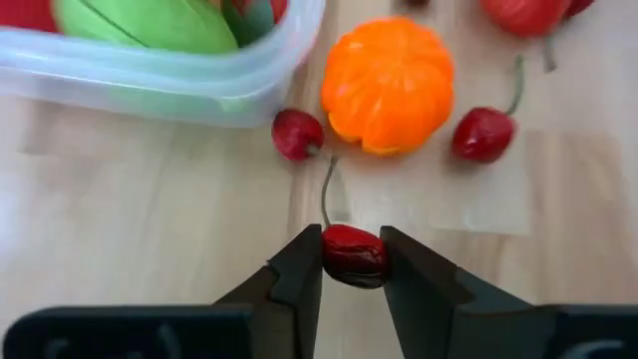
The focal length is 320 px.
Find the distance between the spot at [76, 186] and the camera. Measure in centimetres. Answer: Approximately 13.6 cm.
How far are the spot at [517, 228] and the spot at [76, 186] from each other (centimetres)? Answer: Approximately 18.9 cm.
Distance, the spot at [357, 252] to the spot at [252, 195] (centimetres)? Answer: Approximately 6.2 cm.
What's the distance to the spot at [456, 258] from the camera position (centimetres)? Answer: Approximately 13.3 cm.
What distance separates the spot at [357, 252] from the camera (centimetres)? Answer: Approximately 9.2 cm.
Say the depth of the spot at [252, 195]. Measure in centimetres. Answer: Approximately 13.8 cm.
